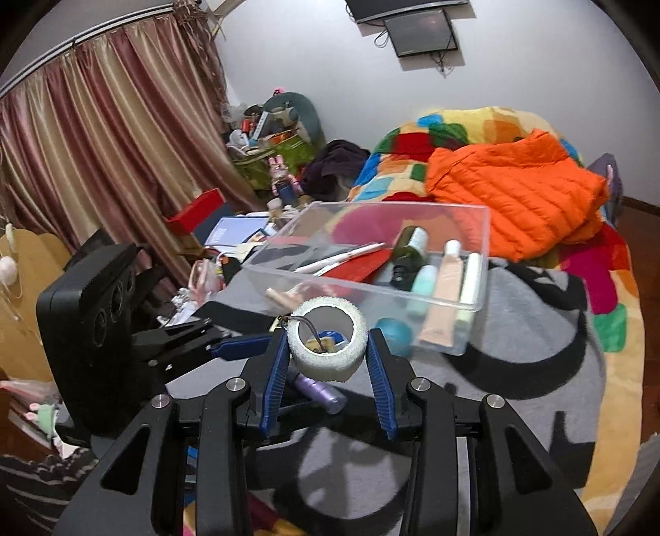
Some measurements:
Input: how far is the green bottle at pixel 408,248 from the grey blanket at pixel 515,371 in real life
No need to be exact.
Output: roughly 18 cm
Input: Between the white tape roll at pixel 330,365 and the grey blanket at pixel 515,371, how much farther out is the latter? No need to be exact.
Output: By about 6 cm.
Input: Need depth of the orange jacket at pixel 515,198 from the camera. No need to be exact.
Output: The orange jacket at pixel 515,198 sits about 38 cm away.
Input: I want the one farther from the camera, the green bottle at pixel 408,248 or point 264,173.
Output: Point 264,173, it's more distant.
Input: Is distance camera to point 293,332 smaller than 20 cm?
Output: yes
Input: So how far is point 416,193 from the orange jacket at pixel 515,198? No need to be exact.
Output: 29 cm
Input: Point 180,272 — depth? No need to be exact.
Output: Point 180,272 sits about 173 cm away.
